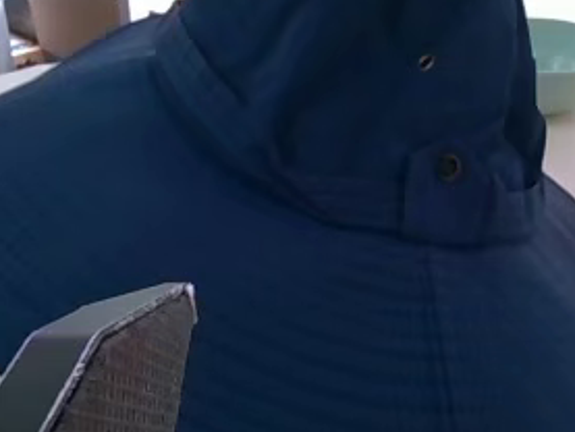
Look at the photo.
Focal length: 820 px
Guess how far the surface at 501,25 is from the lens. Answer in centimeters.
=> Roughly 27.2 centimeters
How much further from the lens than the surface at 497,291 is the surface at 181,21 in centimeters?
=> Roughly 4.3 centimeters
Can you measure the surface at 258,121 to the surface at 208,3 in centimeters?
=> Roughly 5.2 centimeters
Give me the range from the camera to the surface at 505,275. Answer in centimeters.
=> Roughly 26.7 centimeters
What's the range from the camera to the surface at 258,121 in centimeters?
=> Roughly 26.5 centimeters
Where along the depth axis is the surface at 426,356, counting from the camera in centimeters?
=> Roughly 23.6 centimeters
